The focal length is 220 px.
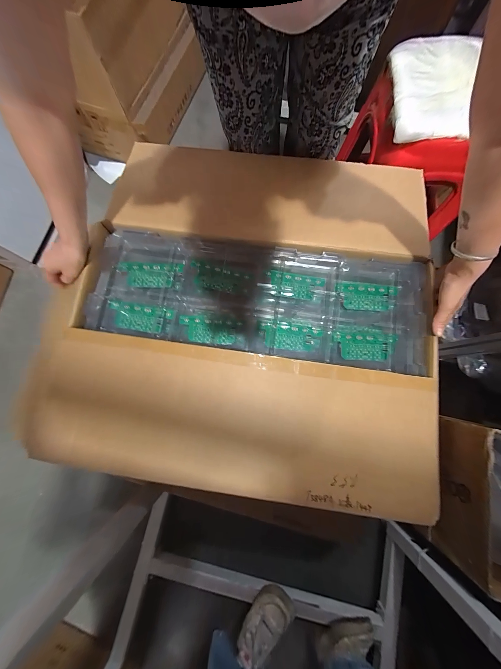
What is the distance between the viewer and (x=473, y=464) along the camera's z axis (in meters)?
0.530

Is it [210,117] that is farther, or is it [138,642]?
[210,117]

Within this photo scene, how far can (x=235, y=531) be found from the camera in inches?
33.04

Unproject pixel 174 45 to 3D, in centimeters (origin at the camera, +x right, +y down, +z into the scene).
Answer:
(-32.7, -124.2, 96.5)

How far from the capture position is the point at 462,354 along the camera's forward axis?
0.729m

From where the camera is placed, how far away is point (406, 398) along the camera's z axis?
0.391 meters

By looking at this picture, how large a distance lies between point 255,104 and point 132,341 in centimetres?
55.4

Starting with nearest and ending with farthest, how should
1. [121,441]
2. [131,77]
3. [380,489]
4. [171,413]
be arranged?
[380,489]
[121,441]
[171,413]
[131,77]

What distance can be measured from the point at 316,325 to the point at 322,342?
39 mm

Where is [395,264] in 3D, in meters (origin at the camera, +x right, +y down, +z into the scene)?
(0.296, -0.142, 0.457)

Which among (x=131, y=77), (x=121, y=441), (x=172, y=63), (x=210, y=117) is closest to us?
(x=121, y=441)

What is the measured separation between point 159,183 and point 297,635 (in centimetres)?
137.9

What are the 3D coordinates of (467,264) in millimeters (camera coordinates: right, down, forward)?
(339, -110, 352)

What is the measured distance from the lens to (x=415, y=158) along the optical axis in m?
0.513

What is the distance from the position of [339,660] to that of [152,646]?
607 mm

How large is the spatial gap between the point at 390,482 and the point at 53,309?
74.0 cm

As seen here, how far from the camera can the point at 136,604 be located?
0.653 metres

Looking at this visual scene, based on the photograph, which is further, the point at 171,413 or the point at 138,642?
the point at 138,642

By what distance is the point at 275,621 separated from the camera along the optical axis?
59.1 centimetres

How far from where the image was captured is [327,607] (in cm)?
66.1

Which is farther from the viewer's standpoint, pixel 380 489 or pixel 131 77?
pixel 131 77

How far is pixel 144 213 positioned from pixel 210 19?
31.4cm

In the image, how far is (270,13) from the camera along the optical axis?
0.330 meters
